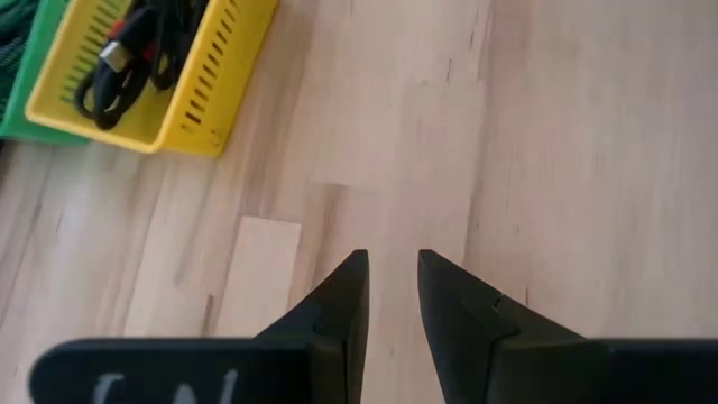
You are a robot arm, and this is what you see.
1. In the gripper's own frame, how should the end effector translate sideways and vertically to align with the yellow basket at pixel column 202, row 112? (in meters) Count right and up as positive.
[-0.102, 0.035]
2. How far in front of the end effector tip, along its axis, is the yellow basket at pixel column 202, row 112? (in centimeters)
11.6
